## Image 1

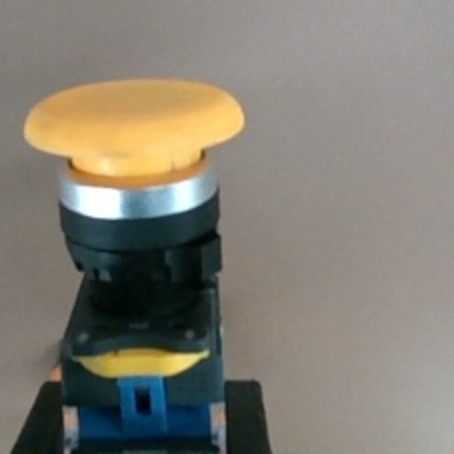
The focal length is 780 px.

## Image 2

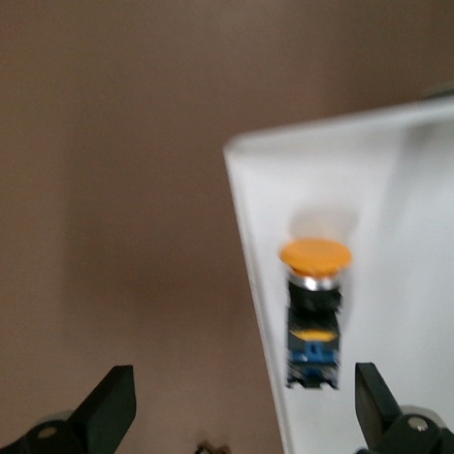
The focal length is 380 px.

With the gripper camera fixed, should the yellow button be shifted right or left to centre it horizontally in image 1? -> Right
